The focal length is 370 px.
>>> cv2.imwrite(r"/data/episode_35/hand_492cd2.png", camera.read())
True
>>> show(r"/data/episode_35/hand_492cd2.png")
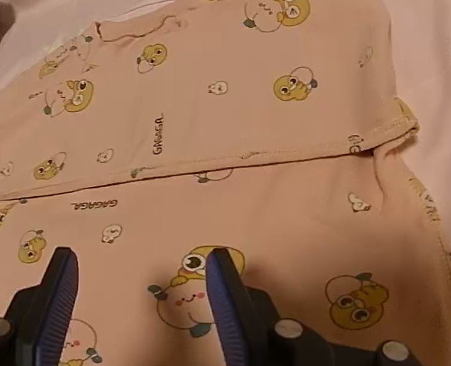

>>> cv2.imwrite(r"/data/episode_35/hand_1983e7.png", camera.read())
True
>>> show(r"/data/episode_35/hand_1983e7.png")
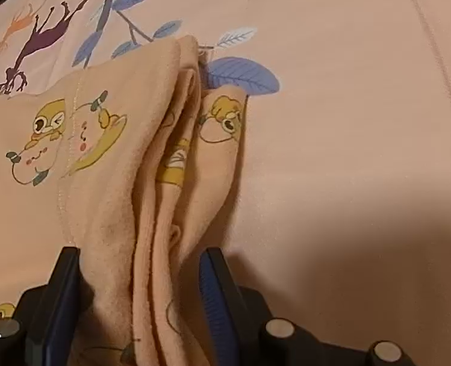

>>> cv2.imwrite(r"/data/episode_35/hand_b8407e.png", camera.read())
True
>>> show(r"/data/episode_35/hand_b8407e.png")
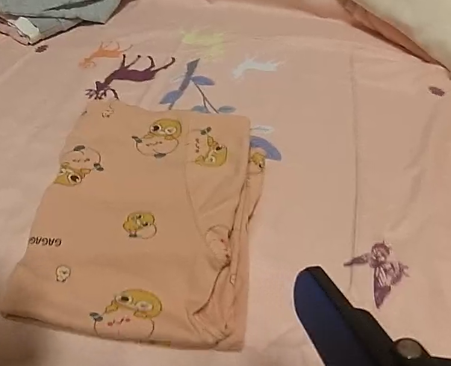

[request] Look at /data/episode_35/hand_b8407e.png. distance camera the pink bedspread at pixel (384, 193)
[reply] 33.0 cm
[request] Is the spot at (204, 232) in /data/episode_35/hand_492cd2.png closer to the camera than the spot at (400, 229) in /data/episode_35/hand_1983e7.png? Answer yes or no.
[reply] no
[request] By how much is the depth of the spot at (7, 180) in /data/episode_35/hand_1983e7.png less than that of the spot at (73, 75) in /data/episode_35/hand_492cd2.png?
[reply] 13.6 cm
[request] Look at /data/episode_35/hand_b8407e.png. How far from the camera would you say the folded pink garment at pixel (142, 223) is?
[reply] 27.1 cm
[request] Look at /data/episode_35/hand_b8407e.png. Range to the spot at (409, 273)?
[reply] 27.3 cm
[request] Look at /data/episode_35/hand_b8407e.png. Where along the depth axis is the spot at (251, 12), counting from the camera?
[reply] 58.0 cm
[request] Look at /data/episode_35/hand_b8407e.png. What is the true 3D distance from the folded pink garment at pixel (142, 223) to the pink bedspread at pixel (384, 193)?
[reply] 22.3 cm
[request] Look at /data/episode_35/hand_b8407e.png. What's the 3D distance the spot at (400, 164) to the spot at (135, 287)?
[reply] 28.3 cm
